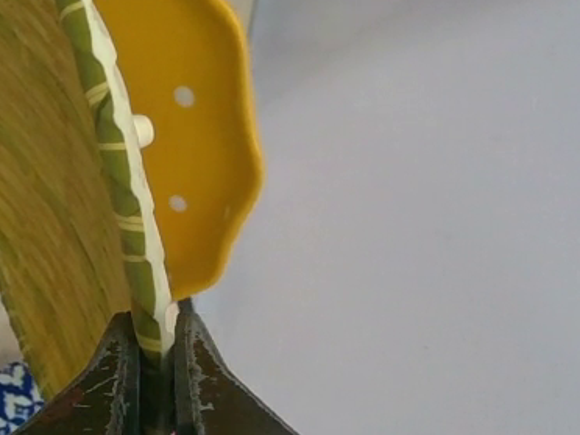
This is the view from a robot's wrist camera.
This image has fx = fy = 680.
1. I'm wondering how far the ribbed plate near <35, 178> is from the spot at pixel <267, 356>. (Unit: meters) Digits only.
0.395
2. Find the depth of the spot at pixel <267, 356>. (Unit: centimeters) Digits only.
55.9
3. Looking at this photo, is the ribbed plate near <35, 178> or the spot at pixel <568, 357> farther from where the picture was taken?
spot at pixel <568, 357>
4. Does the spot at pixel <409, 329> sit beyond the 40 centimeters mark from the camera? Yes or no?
yes
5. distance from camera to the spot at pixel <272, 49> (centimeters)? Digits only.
63.9
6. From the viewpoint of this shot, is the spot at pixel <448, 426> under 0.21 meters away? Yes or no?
no
